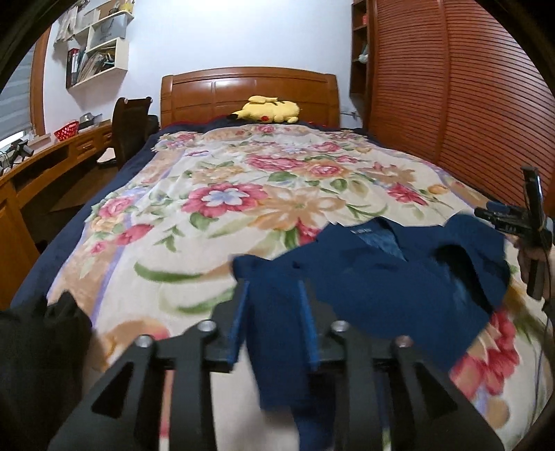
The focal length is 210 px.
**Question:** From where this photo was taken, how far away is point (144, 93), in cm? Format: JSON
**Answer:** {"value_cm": 122.2}

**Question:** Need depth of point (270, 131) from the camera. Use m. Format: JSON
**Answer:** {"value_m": 1.242}

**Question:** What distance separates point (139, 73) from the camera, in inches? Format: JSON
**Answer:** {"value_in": 43.4}

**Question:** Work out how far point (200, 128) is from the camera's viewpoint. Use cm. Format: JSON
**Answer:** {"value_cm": 124.7}

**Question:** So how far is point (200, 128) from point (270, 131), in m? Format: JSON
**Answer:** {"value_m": 0.474}

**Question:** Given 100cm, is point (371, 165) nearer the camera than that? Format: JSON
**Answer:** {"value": true}

